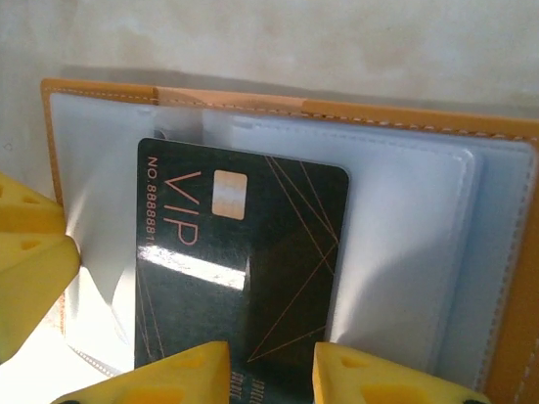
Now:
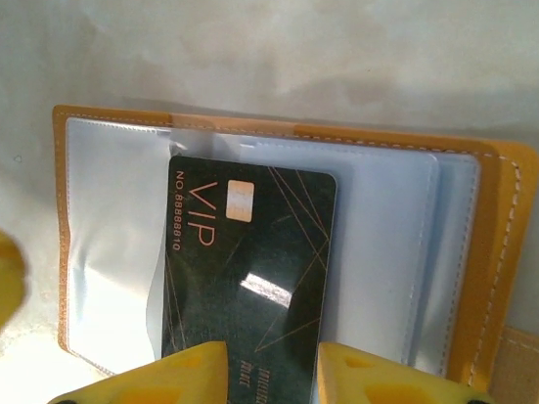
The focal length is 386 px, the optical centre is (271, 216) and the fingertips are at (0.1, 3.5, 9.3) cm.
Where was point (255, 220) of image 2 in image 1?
[249, 218]
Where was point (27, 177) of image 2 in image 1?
[19, 167]
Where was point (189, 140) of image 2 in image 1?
[175, 120]
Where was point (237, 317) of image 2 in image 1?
[227, 323]
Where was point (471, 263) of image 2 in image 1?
[521, 276]
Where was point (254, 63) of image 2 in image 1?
[253, 26]
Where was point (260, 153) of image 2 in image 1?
[258, 137]
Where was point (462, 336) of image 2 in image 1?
[504, 363]
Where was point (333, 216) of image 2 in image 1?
[343, 217]
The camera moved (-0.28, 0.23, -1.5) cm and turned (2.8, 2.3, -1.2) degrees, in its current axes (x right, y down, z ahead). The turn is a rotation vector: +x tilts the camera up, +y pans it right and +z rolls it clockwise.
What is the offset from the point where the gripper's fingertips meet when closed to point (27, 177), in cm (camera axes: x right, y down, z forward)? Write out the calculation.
Same point in image 1: (19, 167)
Lens distortion: small
Corrected for the turn = (19, 167) rotated by (-2.8, -2.3, 1.2) degrees = (-1, 179)
Parallax in x = -1 − 27 = -28 px
Pixels from centre = -1 − 271 = -272 px
Depth = (focal length × move right − pixels from centre × move ahead) ÷ parallax = (386 × (-0.28) − (-272) × (-1.5)) ÷ (-28) = (-108.08 − 408) ÷ (-28) = -516.08 ÷ (-28) = 18.4 cm
Right of the camera = (x − centre x) × depth ÷ focal length = (27 − 271) × 18.4 ÷ 386 = -11.6 cm
Down from the camera = (y − centre y) × depth ÷ focal length = (177 − 216) × 18.4 ÷ 386 = -1.9 cm
Offset = (right, down, depth) − fingertips = (-11.6, -1.9, 18.4) − (0.1, 3.5, 9.3) = (-11.7, -5.4, 9.1) cm
Between the fingers? no
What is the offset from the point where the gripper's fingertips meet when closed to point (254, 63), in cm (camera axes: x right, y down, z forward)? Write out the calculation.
Same point in image 1: (253, 26)
Lens distortion: small
Corrected for the turn = (253, 26) rotated by (-2.8, -2.3, 1.2) degrees = (242, 48)
Parallax in y = 48 − 63 = -15 px
Pixels from centre = 48 − 216 = -168 px
Depth = (focal length × move down − pixels from centre × move ahead) ÷ parallax = (386 × 0.23 − (-168) × (-1.5)) ÷ (-15) = (88.78 − 252) ÷ (-15) = -163.22 ÷ (-15) = 10.9 cm
Right of the camera = (x − centre x) × depth ÷ focal length = (254 − 271) × 10.9 ÷ 386 = -0.5 cm
Down from the camera = (y − centre y) × depth ÷ focal length = (63 − 216) × 10.9 ÷ 386 = -4.3 cm
Offset = (right, down, depth) − fingertips = (-0.5, -4.3, 10.9) − (0.1, 3.5, 9.3) = (-0.6, -7.8, 1.6) cm
Between the fingers? no
